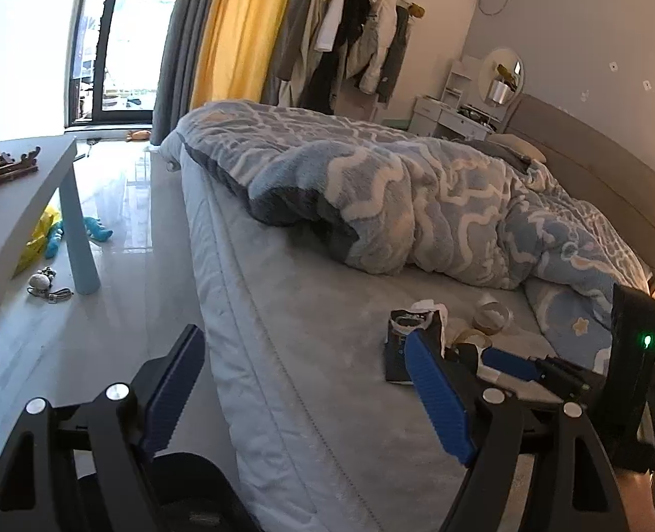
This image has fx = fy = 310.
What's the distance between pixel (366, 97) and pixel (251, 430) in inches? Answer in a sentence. The estimated distance from pixel (251, 430) to pixel (366, 97) is 87.5 inches.
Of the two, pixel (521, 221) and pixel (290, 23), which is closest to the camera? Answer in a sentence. Between pixel (521, 221) and pixel (290, 23), the one more in the foreground is pixel (521, 221).
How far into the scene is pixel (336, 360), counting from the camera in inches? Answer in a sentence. The estimated depth of pixel (336, 360) from the camera is 11.4 inches.
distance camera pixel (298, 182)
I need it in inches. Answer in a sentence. Pixel (298, 182) sits 13.5 inches from the camera.
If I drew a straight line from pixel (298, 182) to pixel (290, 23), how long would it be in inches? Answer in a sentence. distance from pixel (298, 182) to pixel (290, 23) is roughly 63.4 inches
